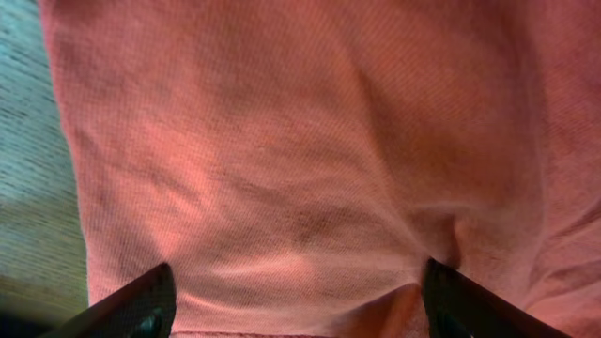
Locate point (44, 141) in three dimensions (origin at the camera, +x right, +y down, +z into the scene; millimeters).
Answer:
(-56, -6, 65)

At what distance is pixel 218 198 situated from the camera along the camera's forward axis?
0.07 metres

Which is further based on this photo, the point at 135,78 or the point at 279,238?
the point at 279,238

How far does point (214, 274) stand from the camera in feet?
0.29

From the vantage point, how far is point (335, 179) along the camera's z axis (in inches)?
2.77

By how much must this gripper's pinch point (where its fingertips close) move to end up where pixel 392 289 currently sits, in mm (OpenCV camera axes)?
(30, 4, 1)

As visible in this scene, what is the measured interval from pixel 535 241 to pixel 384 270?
4.1cm

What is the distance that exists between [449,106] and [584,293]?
0.295ft

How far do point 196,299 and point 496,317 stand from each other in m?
0.08

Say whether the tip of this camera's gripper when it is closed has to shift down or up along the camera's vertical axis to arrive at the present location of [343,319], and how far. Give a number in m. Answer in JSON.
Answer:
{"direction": "down", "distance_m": 0.019}

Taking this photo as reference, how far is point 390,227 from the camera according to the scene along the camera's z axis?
3.13 inches

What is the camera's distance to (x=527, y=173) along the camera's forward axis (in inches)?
2.72

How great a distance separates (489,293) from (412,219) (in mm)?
23

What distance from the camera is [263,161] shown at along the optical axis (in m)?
0.07

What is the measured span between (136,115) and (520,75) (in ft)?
0.25

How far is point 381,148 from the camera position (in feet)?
0.21

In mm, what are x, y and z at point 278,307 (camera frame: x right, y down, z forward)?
(-7, 45, 99)

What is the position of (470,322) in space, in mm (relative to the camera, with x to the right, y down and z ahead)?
(39, 36, 71)

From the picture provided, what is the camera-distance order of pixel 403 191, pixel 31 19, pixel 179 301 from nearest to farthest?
1. pixel 31 19
2. pixel 403 191
3. pixel 179 301

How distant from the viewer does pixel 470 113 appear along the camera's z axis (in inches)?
2.40

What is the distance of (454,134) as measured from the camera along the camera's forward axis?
64 millimetres

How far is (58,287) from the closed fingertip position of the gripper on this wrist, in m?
0.08

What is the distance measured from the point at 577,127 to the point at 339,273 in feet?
0.22

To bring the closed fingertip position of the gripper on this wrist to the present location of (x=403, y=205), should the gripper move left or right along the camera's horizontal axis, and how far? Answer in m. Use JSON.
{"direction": "right", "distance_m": 0.026}

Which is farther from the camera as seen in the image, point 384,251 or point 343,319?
point 343,319

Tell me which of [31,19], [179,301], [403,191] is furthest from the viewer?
[179,301]

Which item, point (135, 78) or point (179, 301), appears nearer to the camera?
point (135, 78)
